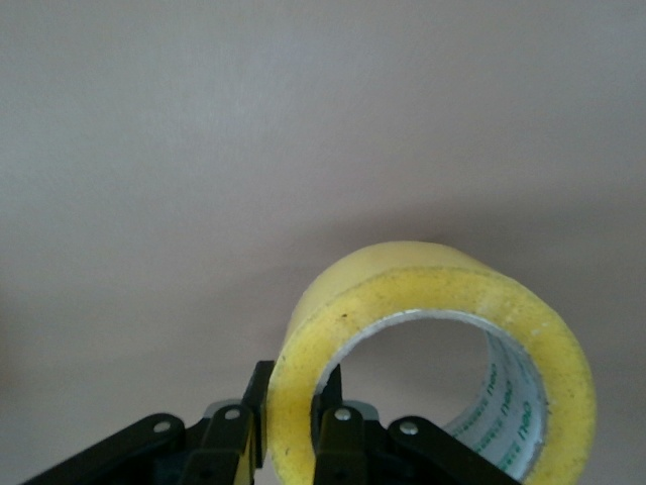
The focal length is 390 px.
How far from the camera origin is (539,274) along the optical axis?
0.259 metres

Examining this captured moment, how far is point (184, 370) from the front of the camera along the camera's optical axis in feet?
0.971

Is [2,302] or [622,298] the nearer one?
[622,298]

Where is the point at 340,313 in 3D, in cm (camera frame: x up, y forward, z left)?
(-2.3, 12.8, -0.5)

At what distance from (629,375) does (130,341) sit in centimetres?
35.7

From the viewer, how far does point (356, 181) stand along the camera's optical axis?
0.848 ft

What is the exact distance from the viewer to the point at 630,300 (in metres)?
0.255

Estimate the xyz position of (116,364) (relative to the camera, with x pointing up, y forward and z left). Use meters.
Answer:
(-0.093, 0.300, 0.162)

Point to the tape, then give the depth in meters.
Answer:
(423, 343), 0.270 meters

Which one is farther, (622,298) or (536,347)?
(622,298)

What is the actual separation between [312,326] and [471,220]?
16.9cm

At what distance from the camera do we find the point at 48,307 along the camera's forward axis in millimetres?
294

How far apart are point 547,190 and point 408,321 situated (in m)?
0.124

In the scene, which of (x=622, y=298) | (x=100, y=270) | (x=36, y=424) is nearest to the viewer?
(x=622, y=298)

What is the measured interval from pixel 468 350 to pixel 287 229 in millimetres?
149

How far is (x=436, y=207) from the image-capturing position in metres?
0.257

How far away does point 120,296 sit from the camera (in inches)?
11.34

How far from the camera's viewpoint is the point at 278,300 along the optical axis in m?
0.278
